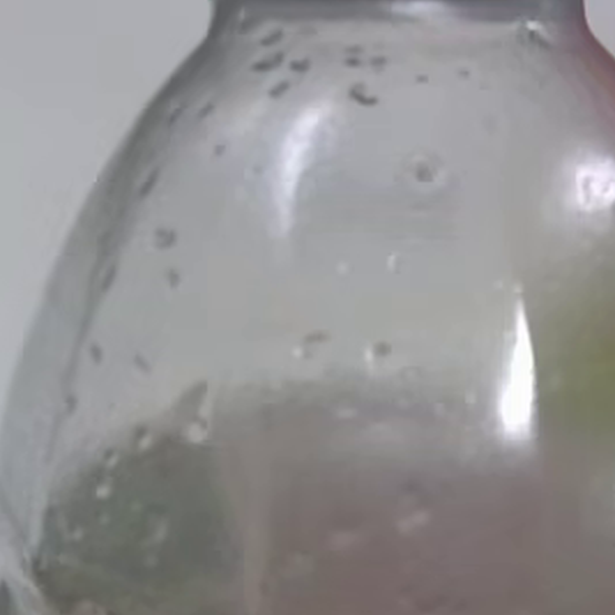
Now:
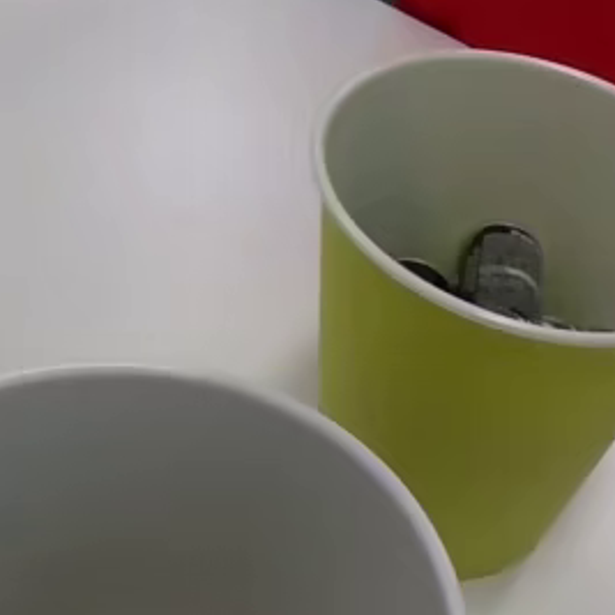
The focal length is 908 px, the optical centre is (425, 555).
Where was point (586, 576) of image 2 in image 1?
out of view
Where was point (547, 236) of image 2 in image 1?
out of view
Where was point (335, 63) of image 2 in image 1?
out of view
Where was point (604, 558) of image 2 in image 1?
out of view
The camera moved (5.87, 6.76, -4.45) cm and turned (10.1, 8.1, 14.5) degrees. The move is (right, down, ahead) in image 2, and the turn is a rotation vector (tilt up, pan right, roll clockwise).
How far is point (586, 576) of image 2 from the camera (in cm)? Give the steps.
Same point in image 1: out of view, so can't triangulate
Depth by eye: about 57.6 cm
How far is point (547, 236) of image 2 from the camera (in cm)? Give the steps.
Same point in image 1: out of view, so can't triangulate
Depth by eye: about 52.8 cm
